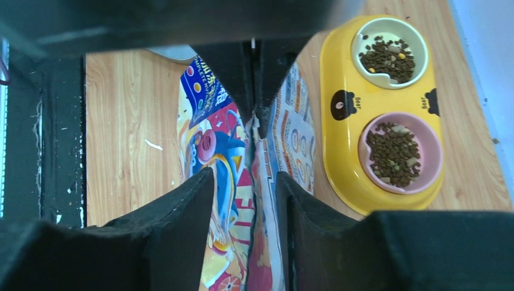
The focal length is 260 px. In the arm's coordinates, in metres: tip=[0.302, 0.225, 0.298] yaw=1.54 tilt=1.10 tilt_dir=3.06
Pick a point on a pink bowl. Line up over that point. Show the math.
Pink bowl: pixel (427, 139)
Going straight down, the gripper lands at: (242, 180)
Gap right in the picture ≈ 0.304 m
Gap up in the picture ≈ 0.082 m
Picture right, in the arm's axes = (cos(yaw), sin(yaw)) = (cos(1.54), sin(1.54)) = (0.031, 1.000)
Picture up, in the arm's axes = (-sin(yaw), cos(yaw)) = (-1.000, 0.031)
Move = gap right × picture right + gap up × picture up = 0.304 × (0.031, 1.000) + 0.082 × (-1.000, 0.031) = (-0.073, 0.307) m
Goal = tip + move = (0.302, 0.225) + (-0.073, 0.307) = (0.229, 0.532) m
Distance to move = √((-0.073)² + 0.307²) = 0.316 m
Already lined up (within 0.02 m)? 0.316 ≥ 0.02, so no
